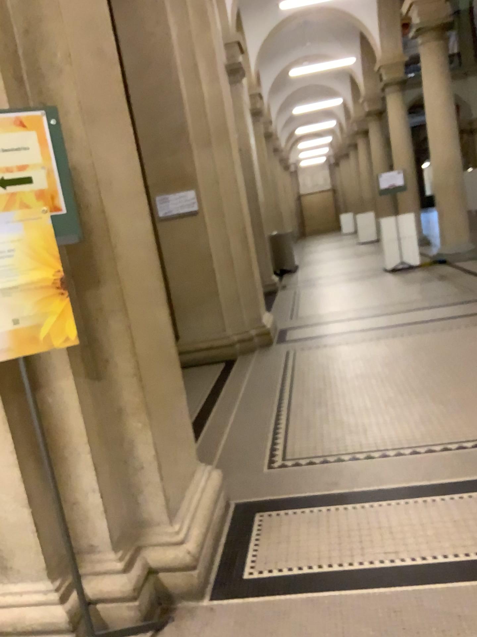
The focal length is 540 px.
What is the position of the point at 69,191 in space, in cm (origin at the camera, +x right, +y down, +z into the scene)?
(-52, -38, 165)

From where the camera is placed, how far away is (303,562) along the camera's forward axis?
84.8 inches

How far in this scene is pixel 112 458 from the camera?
2.08 m

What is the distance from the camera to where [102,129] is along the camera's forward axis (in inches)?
78.8

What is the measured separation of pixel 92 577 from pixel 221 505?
78 cm

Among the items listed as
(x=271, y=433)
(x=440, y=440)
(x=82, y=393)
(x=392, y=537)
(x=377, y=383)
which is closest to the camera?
(x=82, y=393)

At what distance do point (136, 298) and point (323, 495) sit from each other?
1.36 meters

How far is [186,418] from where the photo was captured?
2.63m

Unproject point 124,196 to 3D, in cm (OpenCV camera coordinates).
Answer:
(-46, -48, 212)

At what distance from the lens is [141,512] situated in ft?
7.01

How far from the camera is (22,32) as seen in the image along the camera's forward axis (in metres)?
1.82

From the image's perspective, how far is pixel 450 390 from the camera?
372 centimetres

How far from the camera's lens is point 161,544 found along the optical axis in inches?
81.9

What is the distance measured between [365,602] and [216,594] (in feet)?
1.88

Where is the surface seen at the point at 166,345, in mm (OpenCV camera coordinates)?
(-324, 130, 2377)

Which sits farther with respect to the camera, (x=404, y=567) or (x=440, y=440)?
(x=440, y=440)

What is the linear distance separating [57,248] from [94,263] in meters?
0.31

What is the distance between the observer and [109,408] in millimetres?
2066

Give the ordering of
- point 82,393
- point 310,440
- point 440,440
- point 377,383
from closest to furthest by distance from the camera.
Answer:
point 82,393
point 440,440
point 310,440
point 377,383

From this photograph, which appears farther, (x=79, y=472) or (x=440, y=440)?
(x=440, y=440)

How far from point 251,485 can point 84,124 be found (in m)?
1.95

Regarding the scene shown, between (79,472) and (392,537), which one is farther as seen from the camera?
(392,537)

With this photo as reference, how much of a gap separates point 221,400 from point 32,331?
2.86m
